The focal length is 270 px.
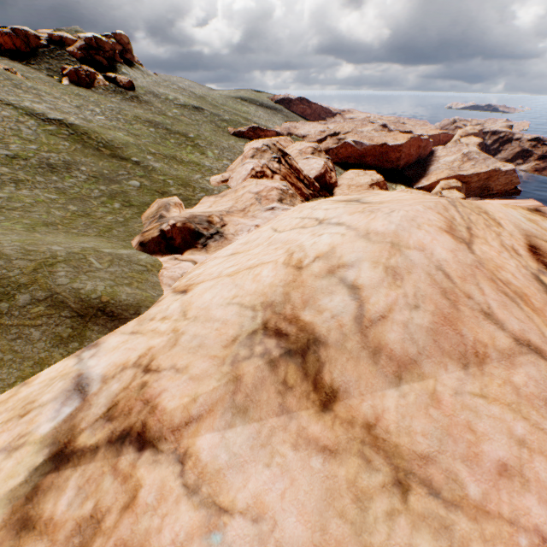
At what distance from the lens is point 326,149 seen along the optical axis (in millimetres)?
69688

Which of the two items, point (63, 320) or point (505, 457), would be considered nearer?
point (505, 457)

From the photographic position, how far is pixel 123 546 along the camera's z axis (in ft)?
7.82

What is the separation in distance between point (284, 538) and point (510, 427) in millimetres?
2316

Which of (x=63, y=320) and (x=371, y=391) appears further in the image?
(x=63, y=320)

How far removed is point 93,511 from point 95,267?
1773 centimetres

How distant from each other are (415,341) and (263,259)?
282 centimetres

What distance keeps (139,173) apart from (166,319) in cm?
3652

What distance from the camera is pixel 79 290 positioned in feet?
49.8

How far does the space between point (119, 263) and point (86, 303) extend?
15.3 ft

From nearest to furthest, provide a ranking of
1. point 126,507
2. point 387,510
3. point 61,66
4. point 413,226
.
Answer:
point 387,510
point 126,507
point 413,226
point 61,66

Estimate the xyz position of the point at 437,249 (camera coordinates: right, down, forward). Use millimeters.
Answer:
(2401, -357, 4012)

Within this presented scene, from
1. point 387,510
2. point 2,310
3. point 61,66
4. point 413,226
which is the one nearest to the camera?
point 387,510

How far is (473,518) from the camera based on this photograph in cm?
220

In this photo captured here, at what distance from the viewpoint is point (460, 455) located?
2.51m

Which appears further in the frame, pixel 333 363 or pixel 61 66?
pixel 61 66

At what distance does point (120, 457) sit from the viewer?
2.91 metres

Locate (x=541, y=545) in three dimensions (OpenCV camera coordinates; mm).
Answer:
(2003, 2035, 2045)

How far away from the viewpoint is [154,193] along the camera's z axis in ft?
108

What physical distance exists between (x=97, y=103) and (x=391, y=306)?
221 feet

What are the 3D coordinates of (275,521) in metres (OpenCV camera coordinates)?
(0.02, 2.14, 2.36)

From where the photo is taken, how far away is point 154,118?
5522 centimetres

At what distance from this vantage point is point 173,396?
3223 millimetres
